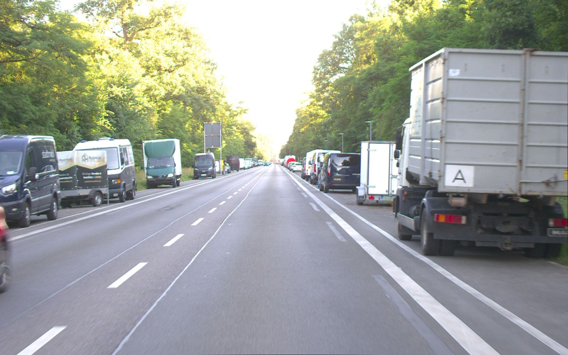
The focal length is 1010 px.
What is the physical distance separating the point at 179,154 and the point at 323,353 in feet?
197

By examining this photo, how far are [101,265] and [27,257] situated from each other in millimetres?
2763

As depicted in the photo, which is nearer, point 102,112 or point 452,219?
point 452,219

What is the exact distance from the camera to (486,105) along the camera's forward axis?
567 inches

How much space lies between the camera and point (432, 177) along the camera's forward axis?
656 inches

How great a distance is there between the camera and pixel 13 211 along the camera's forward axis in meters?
12.3

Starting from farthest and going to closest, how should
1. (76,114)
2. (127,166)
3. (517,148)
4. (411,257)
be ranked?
1. (76,114)
2. (127,166)
3. (411,257)
4. (517,148)

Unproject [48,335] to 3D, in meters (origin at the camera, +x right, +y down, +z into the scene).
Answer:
(-2.10, 1.44, 9.13)

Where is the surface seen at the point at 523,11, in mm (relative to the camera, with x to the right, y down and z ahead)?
(8676, -5815, 36426)

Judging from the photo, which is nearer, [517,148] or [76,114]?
[517,148]

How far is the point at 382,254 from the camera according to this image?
17.1 meters

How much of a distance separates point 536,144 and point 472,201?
1.20 meters

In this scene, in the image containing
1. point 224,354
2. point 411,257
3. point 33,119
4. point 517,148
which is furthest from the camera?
point 33,119

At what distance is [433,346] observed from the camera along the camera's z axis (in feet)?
27.8

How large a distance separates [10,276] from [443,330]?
531 cm

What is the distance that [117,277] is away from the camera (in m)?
13.7

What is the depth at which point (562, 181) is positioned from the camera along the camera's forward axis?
14.4m

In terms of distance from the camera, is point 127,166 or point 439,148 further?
point 127,166

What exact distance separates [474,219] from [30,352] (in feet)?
31.7

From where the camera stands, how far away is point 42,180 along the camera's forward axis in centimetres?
2593

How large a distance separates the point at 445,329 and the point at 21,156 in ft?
64.9

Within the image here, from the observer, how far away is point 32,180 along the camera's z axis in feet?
84.0

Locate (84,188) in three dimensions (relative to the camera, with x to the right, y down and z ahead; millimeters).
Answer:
(-7394, 547, 37924)
